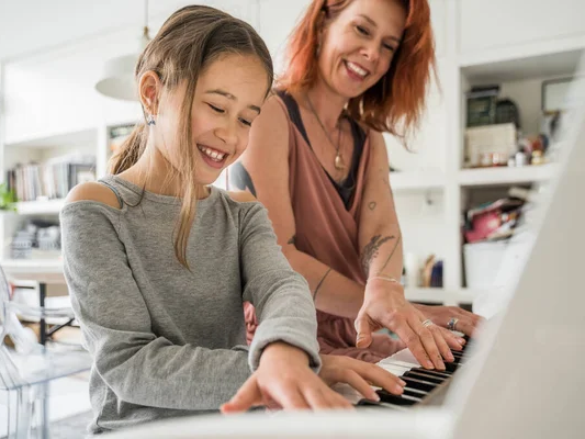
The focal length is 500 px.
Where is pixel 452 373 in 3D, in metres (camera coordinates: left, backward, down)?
(-0.19, -0.58, 0.18)

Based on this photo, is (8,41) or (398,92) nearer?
(398,92)

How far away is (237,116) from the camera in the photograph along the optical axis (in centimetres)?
79

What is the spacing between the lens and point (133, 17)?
3.73 m

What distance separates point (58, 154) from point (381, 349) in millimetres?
4608

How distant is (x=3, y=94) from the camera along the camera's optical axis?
4.69m

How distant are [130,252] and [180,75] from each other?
28 cm

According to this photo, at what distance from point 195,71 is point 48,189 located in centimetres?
404

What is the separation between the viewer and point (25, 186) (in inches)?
176

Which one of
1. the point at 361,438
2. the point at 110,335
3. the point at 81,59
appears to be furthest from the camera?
the point at 81,59

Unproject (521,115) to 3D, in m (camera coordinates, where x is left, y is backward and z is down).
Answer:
(-1.29, -2.78, -0.58)

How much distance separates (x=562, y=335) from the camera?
0.23m

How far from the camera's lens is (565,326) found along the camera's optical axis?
0.74ft

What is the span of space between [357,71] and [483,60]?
1723mm

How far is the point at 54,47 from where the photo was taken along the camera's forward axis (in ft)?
14.1

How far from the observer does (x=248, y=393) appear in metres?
0.41

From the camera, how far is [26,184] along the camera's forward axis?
14.7 feet

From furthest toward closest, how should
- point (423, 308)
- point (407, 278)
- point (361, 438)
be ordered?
point (407, 278), point (423, 308), point (361, 438)

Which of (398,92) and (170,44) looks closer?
(170,44)

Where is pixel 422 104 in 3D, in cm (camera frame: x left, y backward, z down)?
(-36, -137, -32)

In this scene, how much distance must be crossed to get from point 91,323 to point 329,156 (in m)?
0.76

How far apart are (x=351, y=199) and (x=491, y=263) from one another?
57.2 inches

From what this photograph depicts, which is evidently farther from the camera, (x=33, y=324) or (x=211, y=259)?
(x=33, y=324)
